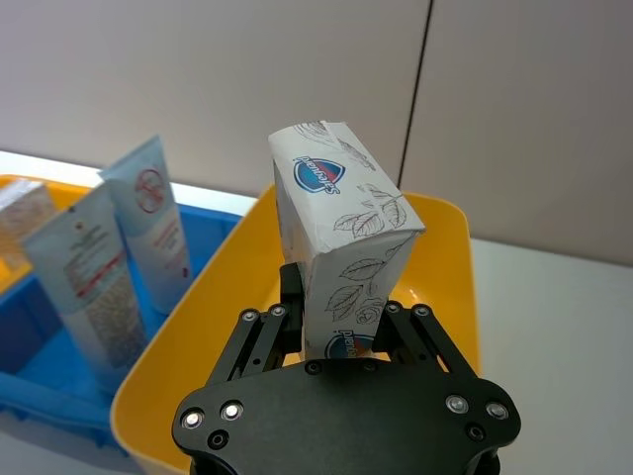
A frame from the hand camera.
1. Next: depth of the surface at (187, 77) minus depth of the surface at (310, 410). (in centimeters) Digits only.
39.7
2. Report the point-to-point distance between the surface at (310, 410) and the surface at (187, 77). (in centimeters) Digits only.
50.0
3. How far back from the lens is the surface at (146, 31)? (in centimeters) Digits only.
48.0
